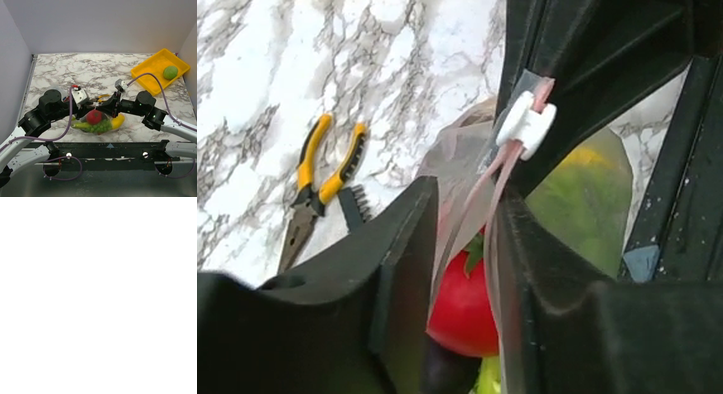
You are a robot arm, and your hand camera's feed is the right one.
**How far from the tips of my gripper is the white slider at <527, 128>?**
29 millimetres

